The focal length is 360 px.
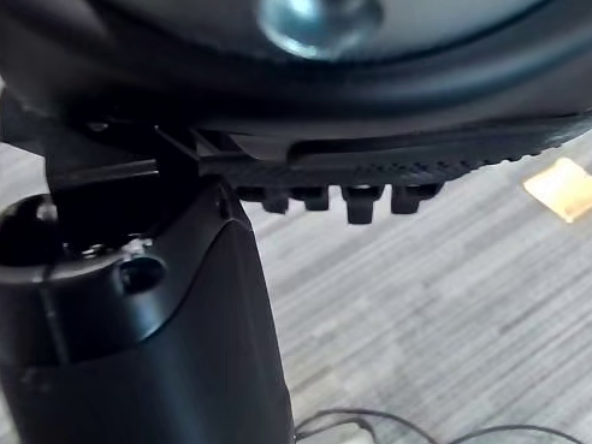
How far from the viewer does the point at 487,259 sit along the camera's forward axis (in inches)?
26.28

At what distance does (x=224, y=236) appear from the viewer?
0.067 metres

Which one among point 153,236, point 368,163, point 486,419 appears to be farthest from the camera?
point 486,419

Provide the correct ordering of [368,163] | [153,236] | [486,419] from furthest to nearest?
[486,419], [368,163], [153,236]

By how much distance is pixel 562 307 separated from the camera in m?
0.613

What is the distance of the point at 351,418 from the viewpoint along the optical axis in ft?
1.924

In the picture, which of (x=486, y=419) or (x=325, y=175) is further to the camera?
(x=486, y=419)

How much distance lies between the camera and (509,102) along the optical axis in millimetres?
60

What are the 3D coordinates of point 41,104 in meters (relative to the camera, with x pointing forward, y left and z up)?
(0.061, 0.042, 0.020)

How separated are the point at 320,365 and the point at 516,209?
1.567ft

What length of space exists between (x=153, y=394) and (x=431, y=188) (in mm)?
70

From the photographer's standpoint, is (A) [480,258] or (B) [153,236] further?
(A) [480,258]

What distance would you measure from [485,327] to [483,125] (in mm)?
656

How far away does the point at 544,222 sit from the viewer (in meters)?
0.681

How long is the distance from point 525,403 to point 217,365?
0.678 meters

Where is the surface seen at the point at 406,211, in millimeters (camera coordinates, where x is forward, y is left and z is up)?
(93, -29, 3)

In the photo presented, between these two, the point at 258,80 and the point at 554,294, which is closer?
the point at 258,80

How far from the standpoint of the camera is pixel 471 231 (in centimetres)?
69.2

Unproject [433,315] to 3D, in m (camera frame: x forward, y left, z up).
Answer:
(0.639, -0.245, -0.167)

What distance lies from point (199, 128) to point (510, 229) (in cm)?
75.4

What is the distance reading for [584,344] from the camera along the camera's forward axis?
58.3cm

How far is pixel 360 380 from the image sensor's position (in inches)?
23.98

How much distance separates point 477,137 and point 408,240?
659 mm
